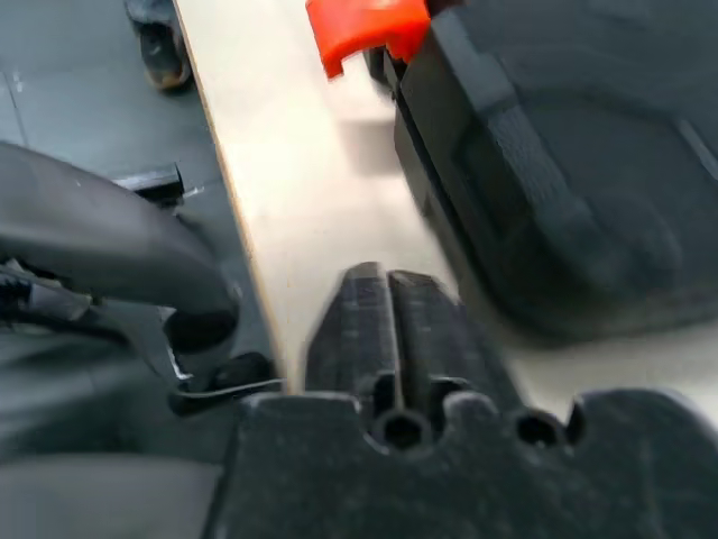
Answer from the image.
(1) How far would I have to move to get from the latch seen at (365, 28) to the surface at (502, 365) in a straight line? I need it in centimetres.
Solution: 10.8 centimetres
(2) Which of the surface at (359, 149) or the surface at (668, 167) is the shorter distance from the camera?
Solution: The surface at (668, 167)
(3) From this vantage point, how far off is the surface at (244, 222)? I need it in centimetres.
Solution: 16.3 centimetres
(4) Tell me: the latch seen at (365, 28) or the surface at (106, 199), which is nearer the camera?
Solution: The latch seen at (365, 28)
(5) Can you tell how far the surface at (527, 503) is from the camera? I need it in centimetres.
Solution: 5.0 centimetres
